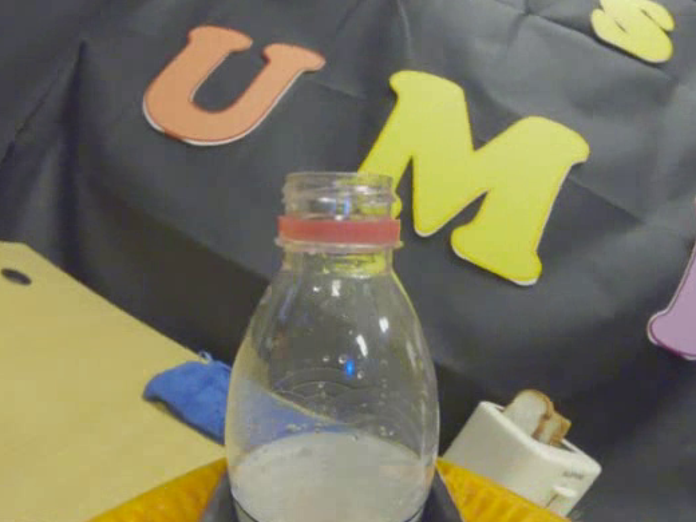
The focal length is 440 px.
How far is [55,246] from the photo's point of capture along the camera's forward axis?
76.1cm

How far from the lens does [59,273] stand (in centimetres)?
72.2

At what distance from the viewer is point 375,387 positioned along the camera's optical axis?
93 millimetres

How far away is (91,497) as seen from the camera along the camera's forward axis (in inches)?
9.41

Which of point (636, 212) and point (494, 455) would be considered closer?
point (494, 455)

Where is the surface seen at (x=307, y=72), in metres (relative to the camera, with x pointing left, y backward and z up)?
(0.078, -0.758, 0.416)

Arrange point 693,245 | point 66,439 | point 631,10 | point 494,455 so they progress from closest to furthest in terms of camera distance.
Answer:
point 66,439 < point 494,455 < point 693,245 < point 631,10

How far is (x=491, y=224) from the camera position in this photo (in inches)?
25.15

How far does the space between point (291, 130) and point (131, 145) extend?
0.328m

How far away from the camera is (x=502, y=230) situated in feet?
2.079

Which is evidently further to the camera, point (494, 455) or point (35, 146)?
point (35, 146)

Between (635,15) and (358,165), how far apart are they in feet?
2.628

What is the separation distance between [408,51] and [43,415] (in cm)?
85.9

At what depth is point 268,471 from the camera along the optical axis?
0.092 m

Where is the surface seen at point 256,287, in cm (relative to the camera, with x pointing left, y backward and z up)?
(14.6, -67.0, -4.7)

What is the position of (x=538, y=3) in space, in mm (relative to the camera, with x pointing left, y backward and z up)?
(-422, -709, 648)

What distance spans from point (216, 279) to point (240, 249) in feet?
0.228

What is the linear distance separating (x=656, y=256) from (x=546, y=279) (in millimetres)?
205

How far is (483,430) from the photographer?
51.3cm

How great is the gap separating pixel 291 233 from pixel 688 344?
0.725 meters

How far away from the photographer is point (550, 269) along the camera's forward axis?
610 millimetres

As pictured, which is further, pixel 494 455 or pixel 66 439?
pixel 494 455

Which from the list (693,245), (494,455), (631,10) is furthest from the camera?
(631,10)
